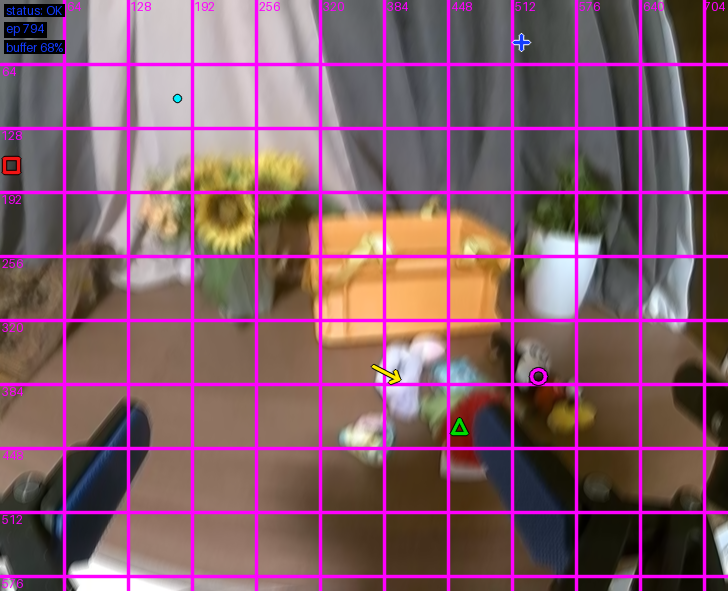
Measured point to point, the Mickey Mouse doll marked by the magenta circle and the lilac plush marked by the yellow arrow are 17.5 cm apart.
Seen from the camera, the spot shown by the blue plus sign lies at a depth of 58.8 cm.
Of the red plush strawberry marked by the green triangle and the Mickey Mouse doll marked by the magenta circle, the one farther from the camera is the Mickey Mouse doll.
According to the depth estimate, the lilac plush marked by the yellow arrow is 42.5 cm from the camera.
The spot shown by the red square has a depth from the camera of 57.7 cm.
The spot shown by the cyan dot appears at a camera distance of 57.7 cm.
